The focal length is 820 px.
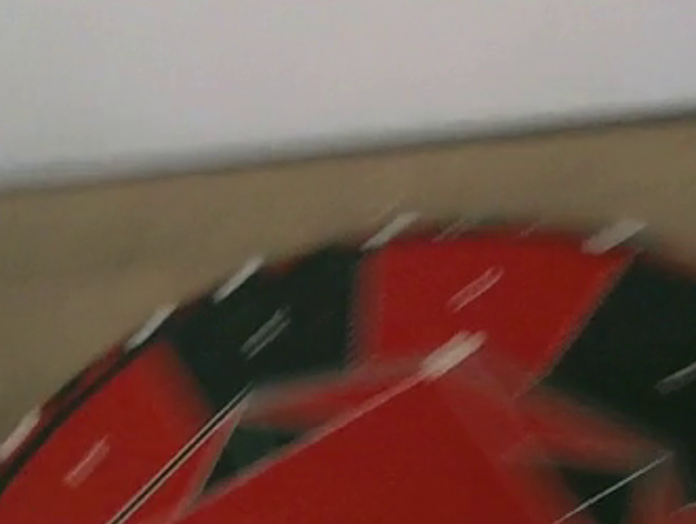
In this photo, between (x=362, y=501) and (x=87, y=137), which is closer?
(x=362, y=501)

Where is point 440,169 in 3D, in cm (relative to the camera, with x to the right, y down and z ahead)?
(5.8, -5.6, 51.4)

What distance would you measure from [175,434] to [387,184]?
0.20 meters

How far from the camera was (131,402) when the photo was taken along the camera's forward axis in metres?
0.46

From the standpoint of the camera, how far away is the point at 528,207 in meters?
0.46

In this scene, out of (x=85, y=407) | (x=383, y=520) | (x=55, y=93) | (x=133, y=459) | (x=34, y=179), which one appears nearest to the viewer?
(x=383, y=520)

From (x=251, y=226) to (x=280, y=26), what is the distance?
0.12 meters

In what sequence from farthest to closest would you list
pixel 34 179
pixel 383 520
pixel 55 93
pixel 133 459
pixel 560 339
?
pixel 34 179, pixel 55 93, pixel 133 459, pixel 560 339, pixel 383 520

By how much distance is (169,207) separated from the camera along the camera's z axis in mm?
587

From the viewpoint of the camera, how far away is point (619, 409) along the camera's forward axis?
34.6cm

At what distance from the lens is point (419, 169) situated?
0.52 meters

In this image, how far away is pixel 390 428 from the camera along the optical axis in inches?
15.03

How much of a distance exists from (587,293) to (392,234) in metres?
0.13

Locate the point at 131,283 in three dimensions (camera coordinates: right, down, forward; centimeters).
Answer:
(-13.9, 1.4, 53.8)

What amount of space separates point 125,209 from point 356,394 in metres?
0.28

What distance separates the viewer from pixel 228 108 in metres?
0.58

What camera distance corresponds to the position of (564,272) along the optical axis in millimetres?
415

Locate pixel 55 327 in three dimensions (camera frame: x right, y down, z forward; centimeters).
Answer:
(-18.6, 4.2, 53.3)

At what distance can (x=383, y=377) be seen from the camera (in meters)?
0.41

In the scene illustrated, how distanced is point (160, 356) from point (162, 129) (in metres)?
0.20

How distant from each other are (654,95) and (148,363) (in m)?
0.34

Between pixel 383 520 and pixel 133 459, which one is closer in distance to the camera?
pixel 383 520

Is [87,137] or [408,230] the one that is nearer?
[408,230]
